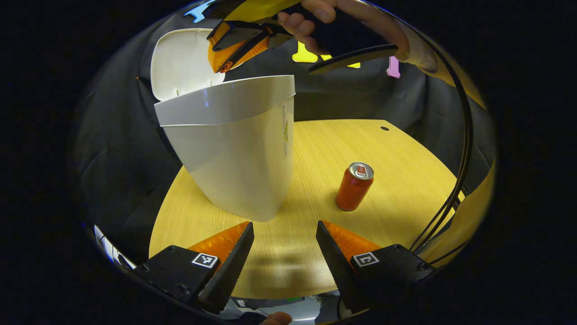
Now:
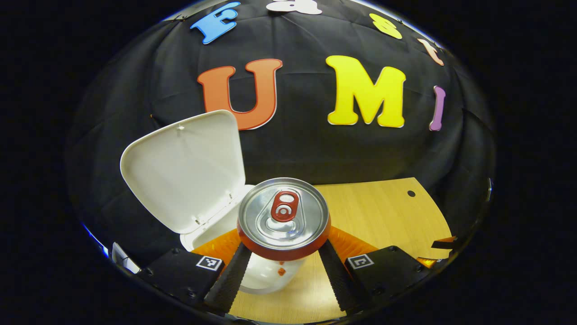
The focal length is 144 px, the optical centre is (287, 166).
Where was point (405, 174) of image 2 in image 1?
[374, 115]
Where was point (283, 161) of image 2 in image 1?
hidden
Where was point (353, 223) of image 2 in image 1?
[330, 145]
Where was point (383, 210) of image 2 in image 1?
[359, 137]
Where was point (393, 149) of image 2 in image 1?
[355, 87]
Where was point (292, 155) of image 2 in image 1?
hidden
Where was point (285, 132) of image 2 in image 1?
[255, 71]
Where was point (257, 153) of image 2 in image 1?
hidden
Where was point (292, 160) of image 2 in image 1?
hidden
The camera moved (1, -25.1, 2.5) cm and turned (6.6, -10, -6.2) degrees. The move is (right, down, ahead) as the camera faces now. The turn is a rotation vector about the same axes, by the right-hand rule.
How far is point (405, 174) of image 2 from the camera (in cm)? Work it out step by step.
Same point in image 1: (374, 115)
Lens distortion: too large to triangulate
Depth ≈ 57.2 cm
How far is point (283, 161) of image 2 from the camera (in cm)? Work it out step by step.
Same point in image 1: hidden, so can't triangulate
Depth ≈ 54.4 cm
